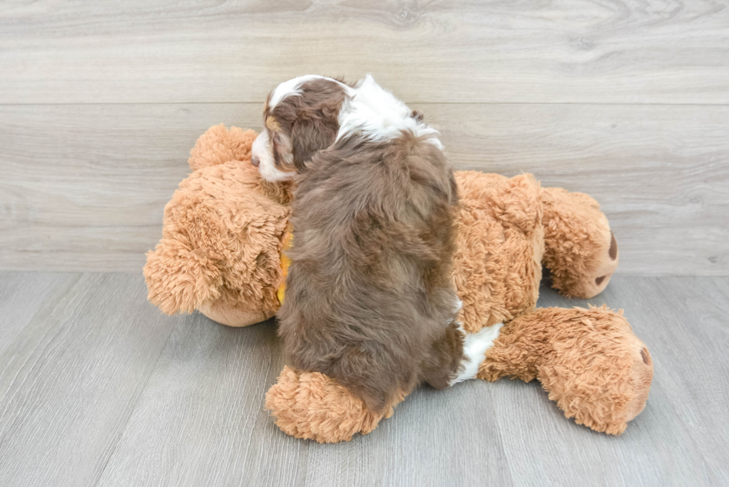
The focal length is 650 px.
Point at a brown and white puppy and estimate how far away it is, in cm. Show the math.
Pixel: (367, 239)
Edges: (329, 79), (403, 394)
Size in the image = √((403 − 329)² + (394 − 79)²) = 324 px
Real size ≈ 27.7 cm
Distance = focal length × real size / size in the image = 650 × 27.7 / 324 = 55.6 cm
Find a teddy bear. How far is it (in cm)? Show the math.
Pixel: (486, 277)
Edges: (162, 240), (646, 348)
Size in the image = √((646 − 162)² + (348 − 240)²) = 496 px
Real size ≈ 48.2 cm
Distance = focal length × real size / size in the image = 650 × 48.2 / 496 = 63.2 cm
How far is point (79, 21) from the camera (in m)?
0.70
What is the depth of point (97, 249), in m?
0.84
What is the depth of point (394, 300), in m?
0.55
